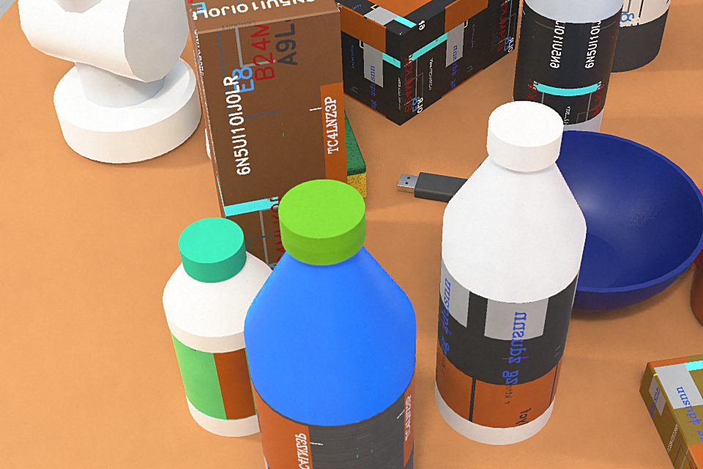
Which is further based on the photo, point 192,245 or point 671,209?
point 671,209

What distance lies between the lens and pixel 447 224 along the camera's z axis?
1.417 ft

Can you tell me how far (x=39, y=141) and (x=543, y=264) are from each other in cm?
42.1

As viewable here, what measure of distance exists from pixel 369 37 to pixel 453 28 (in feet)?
0.204

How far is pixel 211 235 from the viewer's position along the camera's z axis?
17.72 inches

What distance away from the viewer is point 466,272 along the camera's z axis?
1.396ft

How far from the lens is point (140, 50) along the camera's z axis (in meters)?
0.618

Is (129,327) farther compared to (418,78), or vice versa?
(418,78)

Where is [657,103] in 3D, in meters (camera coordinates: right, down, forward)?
(0.221, -0.094, 0.702)

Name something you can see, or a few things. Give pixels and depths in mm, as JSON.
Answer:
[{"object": "box", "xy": [269, 105], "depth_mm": 470}]

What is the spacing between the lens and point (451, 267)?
1.428 feet

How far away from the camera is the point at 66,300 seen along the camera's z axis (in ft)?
1.912

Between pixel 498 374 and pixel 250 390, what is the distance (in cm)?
12.3

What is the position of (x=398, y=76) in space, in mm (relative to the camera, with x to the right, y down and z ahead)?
(32, -108, 664)

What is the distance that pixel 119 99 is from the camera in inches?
25.80

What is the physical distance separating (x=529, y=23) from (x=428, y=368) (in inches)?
8.62

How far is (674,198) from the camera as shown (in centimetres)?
57.7

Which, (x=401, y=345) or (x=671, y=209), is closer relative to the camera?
(x=401, y=345)
